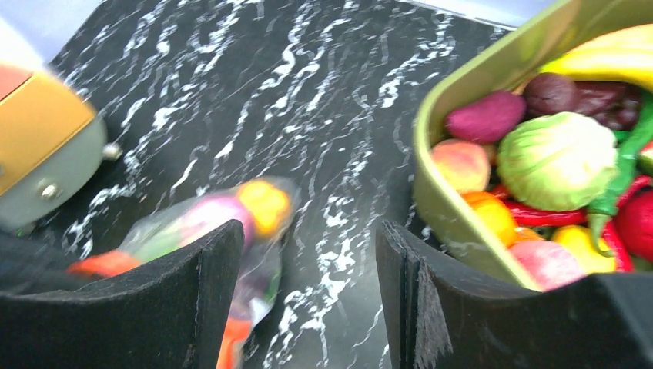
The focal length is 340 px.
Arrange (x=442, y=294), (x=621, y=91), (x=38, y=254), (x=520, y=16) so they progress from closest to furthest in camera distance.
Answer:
(x=442, y=294), (x=38, y=254), (x=621, y=91), (x=520, y=16)

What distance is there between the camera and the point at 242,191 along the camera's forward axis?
368 mm

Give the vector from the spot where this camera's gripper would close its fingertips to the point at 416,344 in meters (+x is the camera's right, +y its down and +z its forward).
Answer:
(0.032, 0.026, -0.059)

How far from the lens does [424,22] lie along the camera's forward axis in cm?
53.0

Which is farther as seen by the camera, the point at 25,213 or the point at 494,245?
the point at 25,213

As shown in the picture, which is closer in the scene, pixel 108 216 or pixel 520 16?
pixel 108 216

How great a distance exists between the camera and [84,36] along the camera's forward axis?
590 millimetres

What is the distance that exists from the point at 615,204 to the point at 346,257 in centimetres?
28.6

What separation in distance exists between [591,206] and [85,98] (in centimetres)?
71.3

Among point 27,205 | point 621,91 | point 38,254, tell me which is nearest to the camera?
point 38,254

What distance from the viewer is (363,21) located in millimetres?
541

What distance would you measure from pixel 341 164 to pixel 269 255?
0.550 ft

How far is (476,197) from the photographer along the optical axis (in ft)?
1.087

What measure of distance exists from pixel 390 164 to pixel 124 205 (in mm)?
380

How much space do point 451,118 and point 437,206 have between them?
0.304 feet

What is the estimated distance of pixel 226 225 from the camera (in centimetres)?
13.3

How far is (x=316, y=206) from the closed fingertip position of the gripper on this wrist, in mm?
296

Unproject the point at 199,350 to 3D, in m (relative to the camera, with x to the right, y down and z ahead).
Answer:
(-0.037, 0.047, 0.096)

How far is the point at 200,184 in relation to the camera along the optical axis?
47.1 centimetres

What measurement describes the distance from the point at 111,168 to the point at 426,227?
46.0 centimetres

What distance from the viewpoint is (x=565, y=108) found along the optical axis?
34.8 cm

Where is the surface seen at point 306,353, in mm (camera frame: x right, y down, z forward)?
(-24, 193, 387)

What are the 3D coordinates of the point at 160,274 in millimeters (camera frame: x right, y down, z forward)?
(-42, 22, 83)

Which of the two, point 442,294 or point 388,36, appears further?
point 388,36

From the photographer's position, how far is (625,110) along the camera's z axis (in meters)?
0.388

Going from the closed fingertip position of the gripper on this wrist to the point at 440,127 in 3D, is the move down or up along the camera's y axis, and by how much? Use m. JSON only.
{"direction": "up", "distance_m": 0.081}

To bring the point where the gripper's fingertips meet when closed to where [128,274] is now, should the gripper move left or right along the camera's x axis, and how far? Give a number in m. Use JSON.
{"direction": "left", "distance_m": 0.043}
